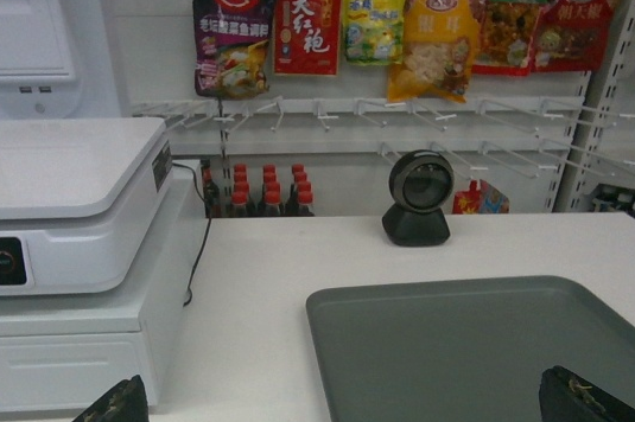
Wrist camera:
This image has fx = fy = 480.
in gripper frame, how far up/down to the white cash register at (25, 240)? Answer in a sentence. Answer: The up/down move of the end effector in its own frame that lines it up with the white cash register at (25, 240) is 3.0 inches down.
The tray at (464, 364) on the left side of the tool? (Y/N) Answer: N
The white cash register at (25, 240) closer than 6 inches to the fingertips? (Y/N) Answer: N
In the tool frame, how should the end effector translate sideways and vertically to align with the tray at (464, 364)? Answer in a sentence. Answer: Aligning the claw with the tray at (464, 364) in gripper coordinates takes 6.3 inches right and 9.7 inches down.
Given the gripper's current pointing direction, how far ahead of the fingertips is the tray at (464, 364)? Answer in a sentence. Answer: The fingertips would draw level with the tray at (464, 364) after a forward move of 11.7 inches.
